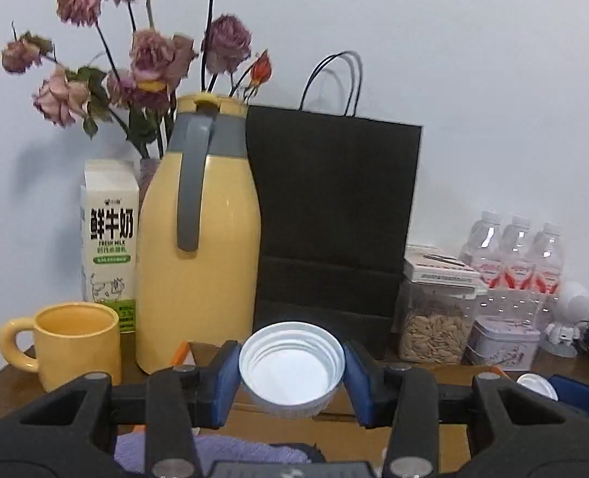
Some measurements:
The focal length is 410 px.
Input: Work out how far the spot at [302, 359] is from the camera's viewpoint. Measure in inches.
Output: About 5.3 in.
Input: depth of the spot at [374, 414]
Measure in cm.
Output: Its depth is about 10.1 cm.
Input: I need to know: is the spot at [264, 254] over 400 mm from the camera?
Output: yes
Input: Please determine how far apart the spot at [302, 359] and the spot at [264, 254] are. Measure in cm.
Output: Looks like 42.1 cm.
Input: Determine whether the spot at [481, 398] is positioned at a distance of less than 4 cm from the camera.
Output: no
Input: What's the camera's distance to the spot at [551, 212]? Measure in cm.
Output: Looks like 63.4 cm.
